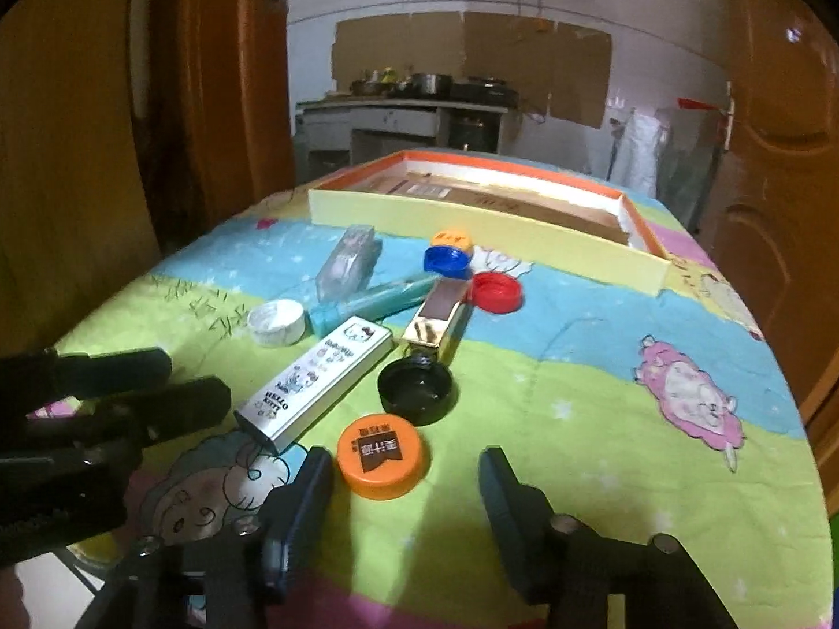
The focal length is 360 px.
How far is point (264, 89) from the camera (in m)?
0.284
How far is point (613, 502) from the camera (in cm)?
11.1
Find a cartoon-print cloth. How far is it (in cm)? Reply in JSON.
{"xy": [648, 415], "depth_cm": 14.2}
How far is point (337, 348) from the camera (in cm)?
15.8
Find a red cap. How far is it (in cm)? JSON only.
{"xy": [494, 291], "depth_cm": 20.4}
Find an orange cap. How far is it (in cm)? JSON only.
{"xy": [381, 453], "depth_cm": 11.6}
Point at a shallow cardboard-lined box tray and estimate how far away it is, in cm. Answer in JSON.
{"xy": [638, 263], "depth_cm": 21.0}
